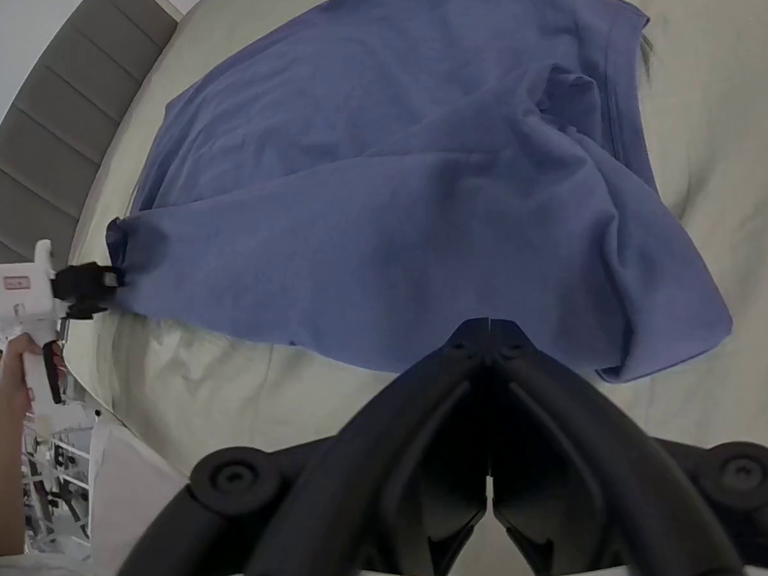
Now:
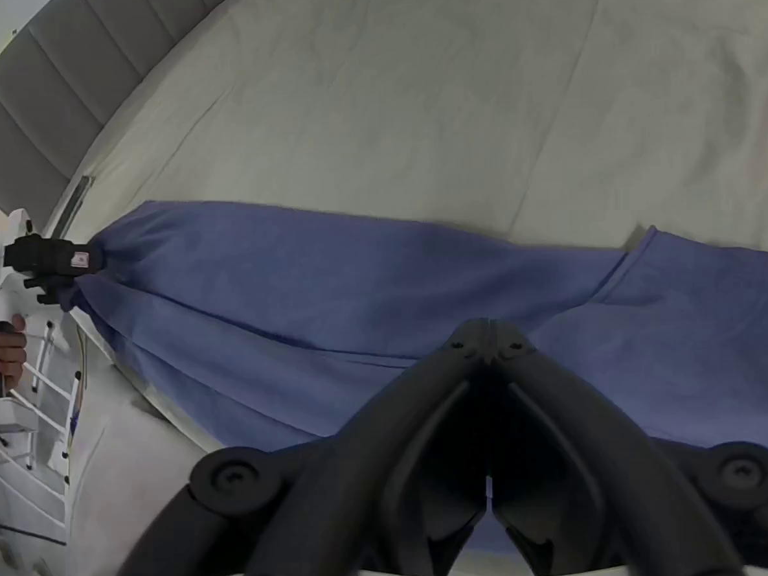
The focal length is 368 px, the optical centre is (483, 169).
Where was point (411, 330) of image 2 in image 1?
[252, 338]
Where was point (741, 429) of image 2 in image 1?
hidden
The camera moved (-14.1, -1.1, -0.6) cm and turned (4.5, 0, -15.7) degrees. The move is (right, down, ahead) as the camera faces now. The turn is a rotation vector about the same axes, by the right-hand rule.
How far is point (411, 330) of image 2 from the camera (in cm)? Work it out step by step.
Match in image 1: (252, 338)
Lens distortion: too large to triangulate
Depth by eye ≈ 19.8 cm
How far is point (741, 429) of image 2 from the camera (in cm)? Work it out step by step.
Match in image 1: hidden, so can't triangulate
Depth by eye ≈ 12.5 cm
